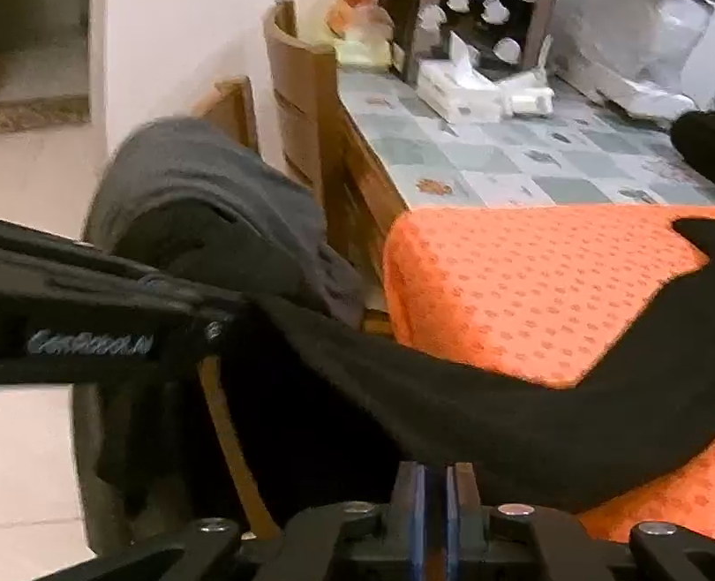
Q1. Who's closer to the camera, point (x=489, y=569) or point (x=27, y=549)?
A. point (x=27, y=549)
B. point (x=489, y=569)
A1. B. point (x=489, y=569)

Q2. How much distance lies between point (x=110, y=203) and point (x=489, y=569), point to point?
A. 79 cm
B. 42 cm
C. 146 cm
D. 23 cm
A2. B. 42 cm

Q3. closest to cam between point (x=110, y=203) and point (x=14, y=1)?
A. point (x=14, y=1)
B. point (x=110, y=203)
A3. B. point (x=110, y=203)

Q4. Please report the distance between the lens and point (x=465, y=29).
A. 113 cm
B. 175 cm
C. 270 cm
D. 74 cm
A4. A. 113 cm

